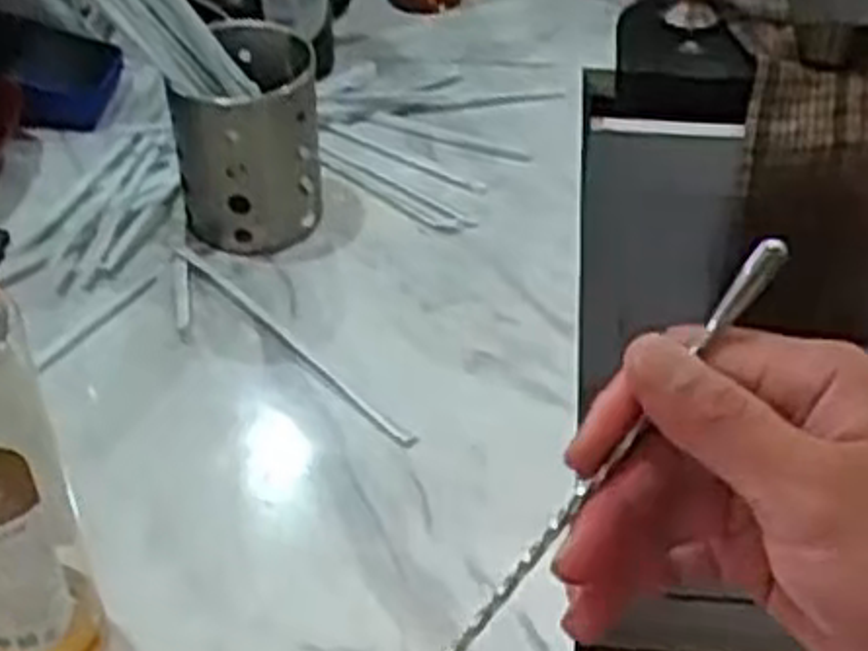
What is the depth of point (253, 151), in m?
0.88
